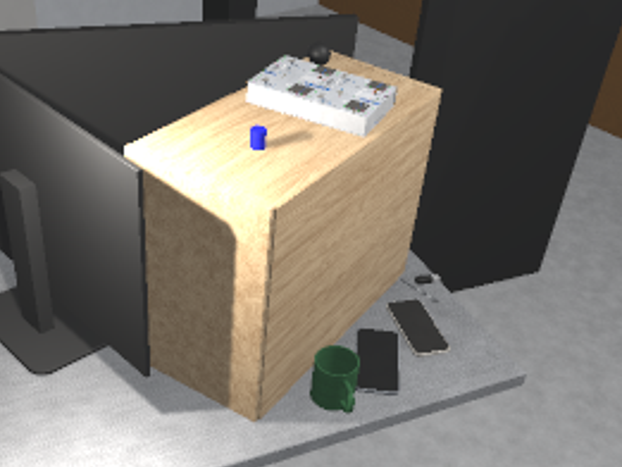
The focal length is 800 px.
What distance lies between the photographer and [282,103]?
1.23 metres

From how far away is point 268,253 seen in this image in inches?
40.78

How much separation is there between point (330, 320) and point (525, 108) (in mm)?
1673

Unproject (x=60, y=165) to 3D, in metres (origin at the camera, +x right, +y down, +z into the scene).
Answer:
(-0.334, -0.089, 1.107)

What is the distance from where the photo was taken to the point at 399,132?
126.6 centimetres

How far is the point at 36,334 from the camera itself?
131.1 cm

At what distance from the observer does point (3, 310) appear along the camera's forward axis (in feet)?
4.44

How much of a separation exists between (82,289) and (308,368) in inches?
14.85

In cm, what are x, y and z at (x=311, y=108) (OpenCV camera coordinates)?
(0.2, -18.3, 120.9)

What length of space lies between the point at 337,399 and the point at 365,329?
20.3 cm

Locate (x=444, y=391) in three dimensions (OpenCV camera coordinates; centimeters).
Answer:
(22.2, 26.3, 129.9)

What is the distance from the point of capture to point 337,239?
3.969ft

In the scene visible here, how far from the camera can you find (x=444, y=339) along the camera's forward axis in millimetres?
1399

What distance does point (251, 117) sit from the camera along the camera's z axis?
3.956 ft

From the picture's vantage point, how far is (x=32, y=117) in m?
1.12
